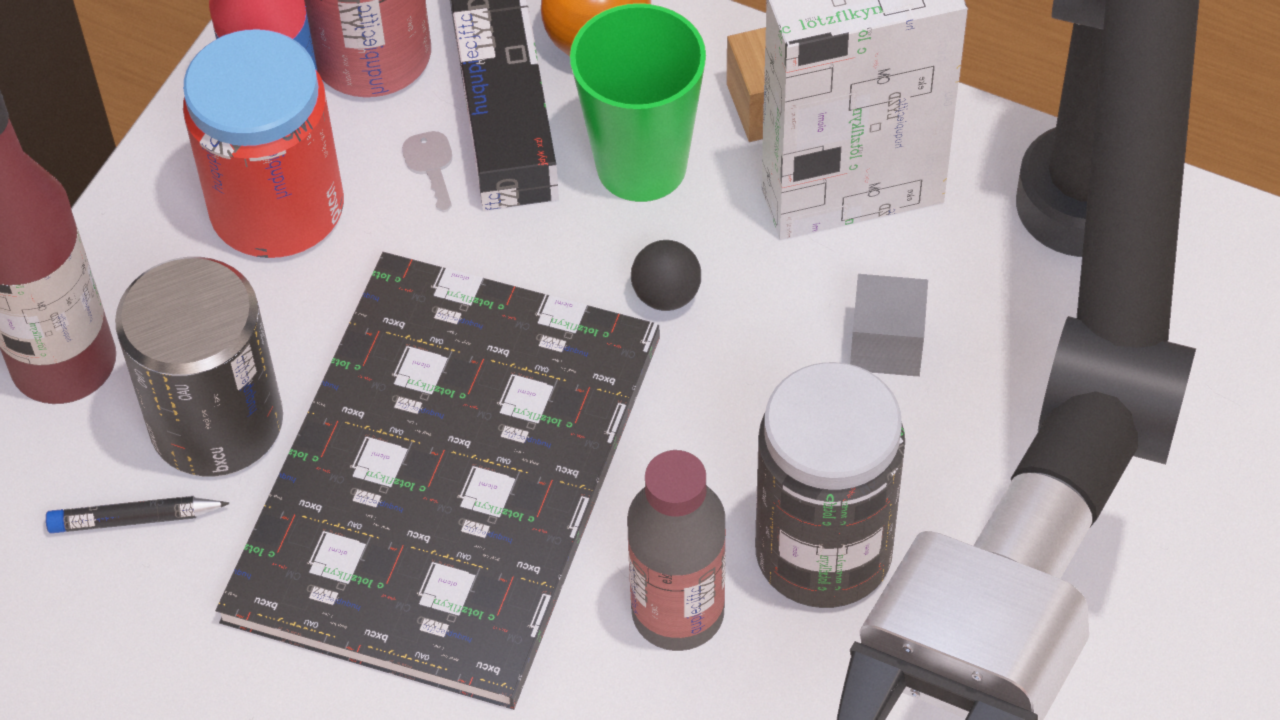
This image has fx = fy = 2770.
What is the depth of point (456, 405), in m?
1.506
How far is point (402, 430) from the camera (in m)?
1.498
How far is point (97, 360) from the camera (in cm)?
151.7
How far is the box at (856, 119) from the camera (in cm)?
153.1
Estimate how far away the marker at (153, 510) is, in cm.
146.8
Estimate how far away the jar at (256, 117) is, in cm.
160.2
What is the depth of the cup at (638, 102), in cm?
158.0
